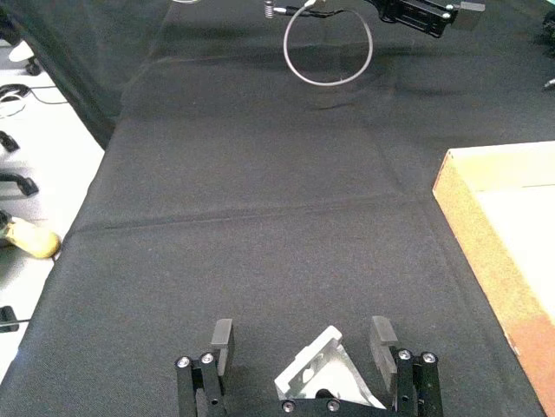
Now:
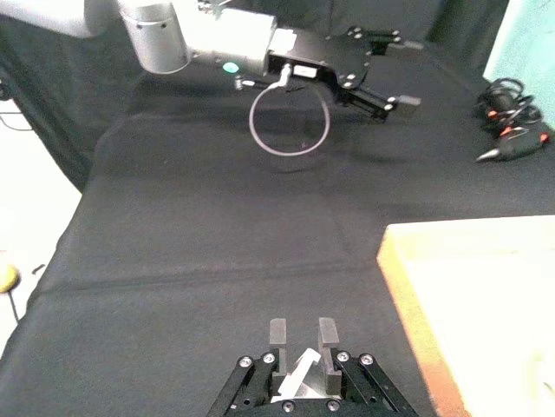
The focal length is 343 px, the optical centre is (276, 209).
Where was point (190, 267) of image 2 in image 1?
[226, 204]
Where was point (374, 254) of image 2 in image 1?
[430, 187]
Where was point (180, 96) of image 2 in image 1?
[206, 39]
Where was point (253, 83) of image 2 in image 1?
[285, 10]
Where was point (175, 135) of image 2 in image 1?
[203, 77]
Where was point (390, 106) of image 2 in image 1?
[449, 15]
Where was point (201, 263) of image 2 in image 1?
[238, 200]
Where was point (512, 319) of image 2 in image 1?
out of view
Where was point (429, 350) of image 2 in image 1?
[505, 282]
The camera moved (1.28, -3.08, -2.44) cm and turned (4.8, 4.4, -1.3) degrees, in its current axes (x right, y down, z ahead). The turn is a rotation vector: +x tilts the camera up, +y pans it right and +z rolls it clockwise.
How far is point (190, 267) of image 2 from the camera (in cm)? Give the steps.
In image 1: (226, 204)
Lens distortion: small
Without the rotation = (226, 204) rotated by (-4.8, -4.4, 1.3) degrees = (198, 231)
Shift in y = 231 - 267 = -36 px
Pixels from centre = 231 - 209 = 22 px
Depth = (focal length · move down - pixels from centre · move ahead) / shift = (343 · (-3.08) - 22 · (-2.44)) / (-36) = (-1056.44 - (-53.68)) / (-36) = -1002.76 / (-36) = 27.9 cm
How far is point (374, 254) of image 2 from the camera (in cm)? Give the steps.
In image 1: (430, 187)
Lens distortion: small
Without the rotation = (430, 187) rotated by (-4.8, -4.4, 1.3) degrees = (399, 219)
Shift in y = 219 - 254 = -35 px
Pixels from centre = 219 - 209 = 10 px
Depth = (focal length · move down - pixels from centre · move ahead) / shift = (343 · (-3.08) - 10 · (-2.44)) / (-35) = (-1056.44 - (-24.4)) / (-35) = -1032.04 / (-35) = 29.5 cm
